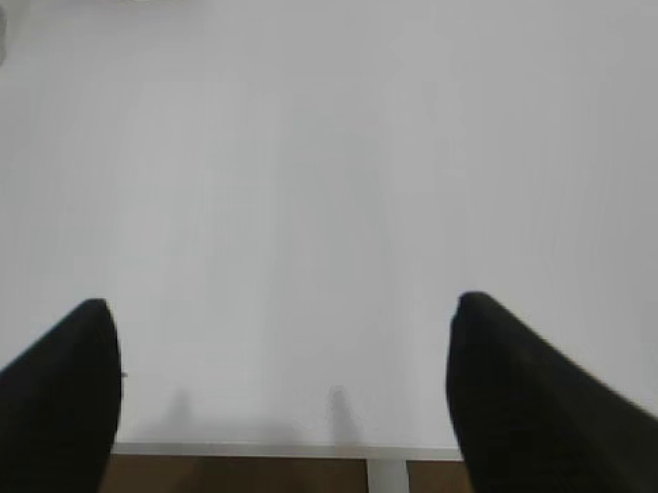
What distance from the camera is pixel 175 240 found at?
32.7 centimetres

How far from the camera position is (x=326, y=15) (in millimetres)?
420

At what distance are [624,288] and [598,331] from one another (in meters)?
0.03

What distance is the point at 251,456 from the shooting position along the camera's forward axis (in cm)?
28.1

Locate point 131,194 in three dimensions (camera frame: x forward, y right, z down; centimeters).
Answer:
(33.9, -10.2, -2.7)

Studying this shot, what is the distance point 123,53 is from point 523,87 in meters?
0.24

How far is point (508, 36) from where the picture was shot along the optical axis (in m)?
0.42

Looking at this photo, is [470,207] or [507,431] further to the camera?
[470,207]

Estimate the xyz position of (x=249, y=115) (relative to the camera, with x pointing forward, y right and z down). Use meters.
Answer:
(0.372, -0.045, -0.074)

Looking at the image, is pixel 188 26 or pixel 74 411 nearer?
pixel 74 411

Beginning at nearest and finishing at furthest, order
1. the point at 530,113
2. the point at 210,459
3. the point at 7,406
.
the point at 7,406 → the point at 210,459 → the point at 530,113

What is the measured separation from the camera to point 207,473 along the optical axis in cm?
27.8

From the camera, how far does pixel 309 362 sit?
11.74 inches

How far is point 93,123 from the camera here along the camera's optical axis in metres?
0.36

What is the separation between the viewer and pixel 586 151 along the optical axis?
0.37 meters

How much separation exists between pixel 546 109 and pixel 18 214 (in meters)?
0.29

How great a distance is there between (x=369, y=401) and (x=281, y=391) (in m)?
0.04

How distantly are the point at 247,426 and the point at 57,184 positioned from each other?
162 millimetres

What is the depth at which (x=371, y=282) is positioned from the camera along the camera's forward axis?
0.32 metres

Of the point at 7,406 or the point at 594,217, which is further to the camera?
the point at 594,217

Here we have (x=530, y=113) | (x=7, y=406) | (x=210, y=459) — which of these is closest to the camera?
(x=7, y=406)

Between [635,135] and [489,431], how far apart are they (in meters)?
0.32

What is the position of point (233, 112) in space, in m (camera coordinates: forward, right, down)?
(0.373, -0.054, -0.076)
